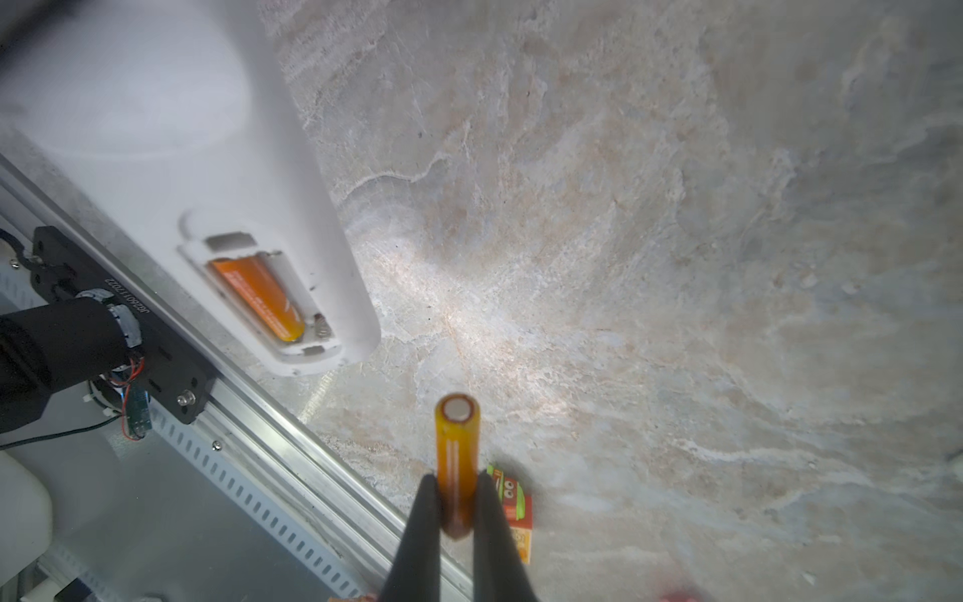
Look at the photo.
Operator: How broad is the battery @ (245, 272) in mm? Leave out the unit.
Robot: 11
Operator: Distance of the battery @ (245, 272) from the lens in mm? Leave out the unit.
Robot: 98
